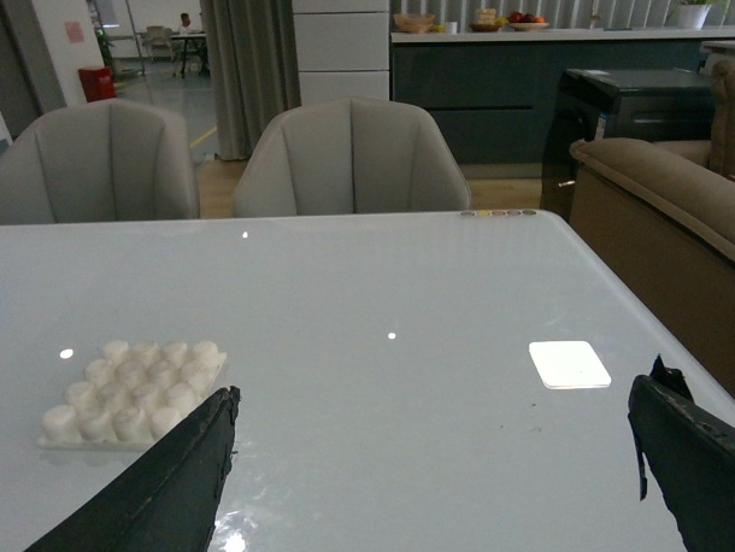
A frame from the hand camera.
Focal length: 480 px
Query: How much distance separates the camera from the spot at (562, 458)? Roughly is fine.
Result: It's roughly 40 centimeters from the lens.
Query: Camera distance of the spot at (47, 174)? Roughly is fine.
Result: About 105 centimeters.
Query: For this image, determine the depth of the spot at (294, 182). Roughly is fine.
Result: Roughly 102 centimeters from the viewpoint.
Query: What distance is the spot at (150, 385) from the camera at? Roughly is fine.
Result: 45 centimeters, roughly.
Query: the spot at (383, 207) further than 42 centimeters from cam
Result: Yes
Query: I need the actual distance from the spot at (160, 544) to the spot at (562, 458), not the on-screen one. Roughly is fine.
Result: Roughly 40 centimeters.
